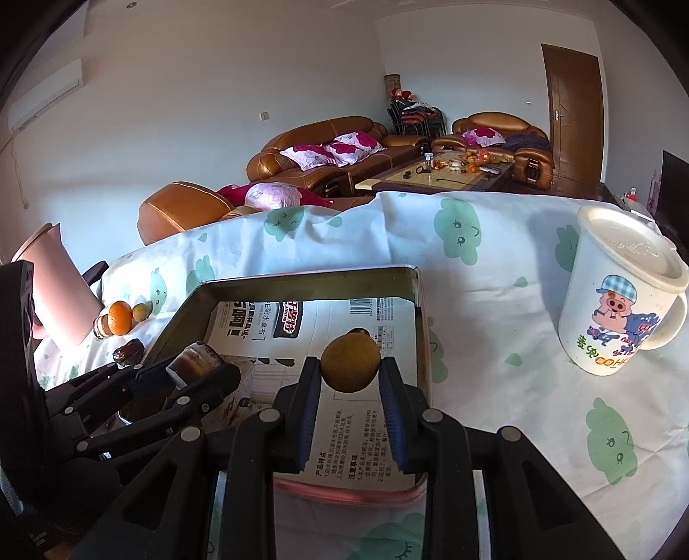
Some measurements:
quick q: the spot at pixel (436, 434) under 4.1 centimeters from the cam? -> Nope.
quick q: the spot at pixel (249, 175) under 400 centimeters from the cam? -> Yep.
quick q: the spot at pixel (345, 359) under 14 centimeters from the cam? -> Yep.
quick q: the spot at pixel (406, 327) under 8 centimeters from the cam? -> Nope.
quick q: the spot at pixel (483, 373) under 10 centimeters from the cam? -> Nope.
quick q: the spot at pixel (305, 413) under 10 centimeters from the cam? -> Yep.
